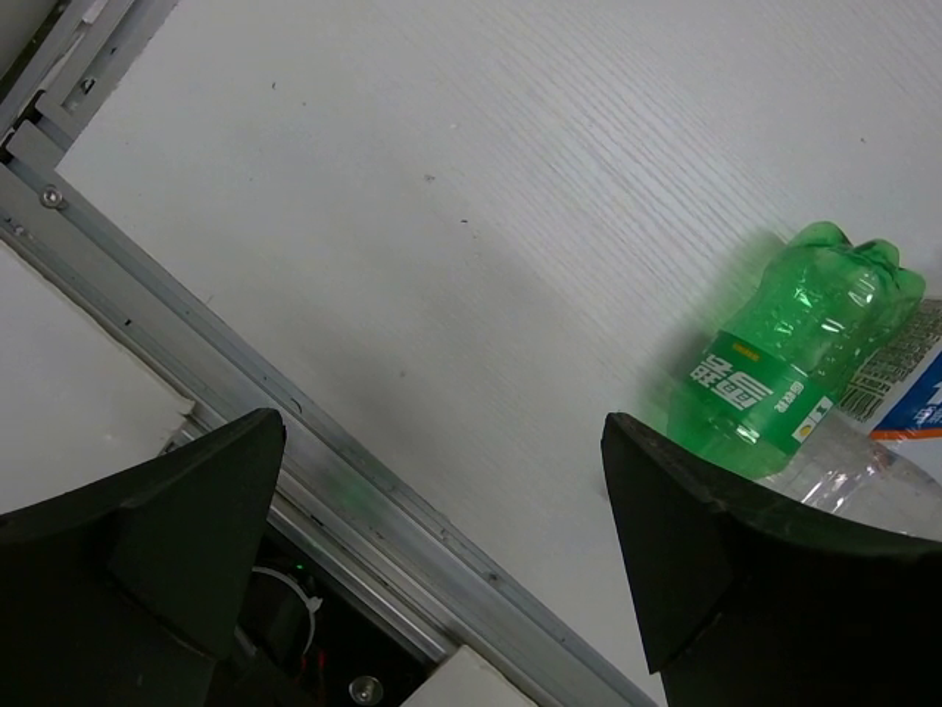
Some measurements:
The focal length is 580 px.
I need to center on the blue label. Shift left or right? Right
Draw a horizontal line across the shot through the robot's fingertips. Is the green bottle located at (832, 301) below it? No
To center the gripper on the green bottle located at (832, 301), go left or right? Right
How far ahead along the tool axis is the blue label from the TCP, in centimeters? 5.6 centimeters
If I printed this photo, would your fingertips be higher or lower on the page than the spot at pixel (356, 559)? Higher
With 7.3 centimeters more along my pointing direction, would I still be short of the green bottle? Yes
